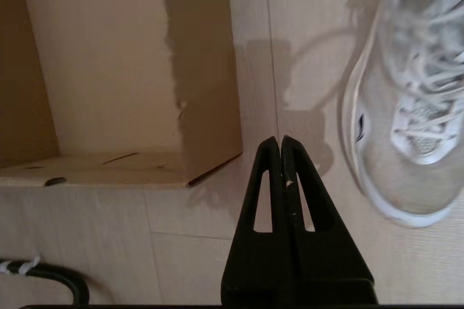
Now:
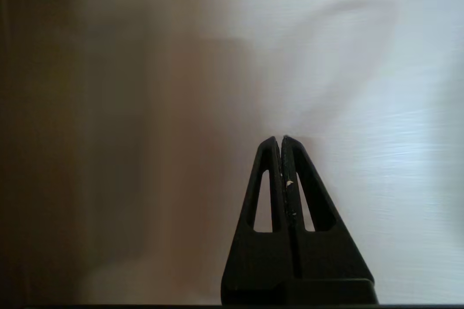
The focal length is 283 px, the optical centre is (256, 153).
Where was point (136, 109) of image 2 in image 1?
[150, 128]
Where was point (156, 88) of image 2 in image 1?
[159, 114]
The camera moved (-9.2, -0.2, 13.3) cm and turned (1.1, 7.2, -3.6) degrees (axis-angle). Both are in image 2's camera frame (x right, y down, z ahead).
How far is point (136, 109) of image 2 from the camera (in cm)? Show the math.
In image 1: (150, 128)
Lens distortion: small
With the camera's turn undone = (150, 128) rotated by (-1.1, -7.2, 3.6) degrees = (109, 124)
Shift in x = 109 - 136 = -27 px
Pixels from centre = 109 - 256 = -147 px
Depth = (focal length · move right - pixels from centre · move ahead) / shift = (283 · (-9.2) - (-147) · 13.3) / (-27) = (-2603.6 - (-1955.1)) / (-27) = -648.5 / (-27) = 24.0 cm
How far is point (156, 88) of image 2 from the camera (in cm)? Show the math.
In image 1: (159, 114)
Lens distortion: small
With the camera's turn undone = (159, 114) rotated by (-1.1, -7.2, 3.6) degrees = (120, 110)
Shift in x = 120 - 156 = -36 px
Pixels from centre = 120 - 256 = -136 px
Depth = (focal length · move right - pixels from centre · move ahead) / shift = (283 · (-9.2) - (-136) · 13.3) / (-36) = (-2603.6 - (-1808.8)) / (-36) = -794.8 / (-36) = 22.1 cm
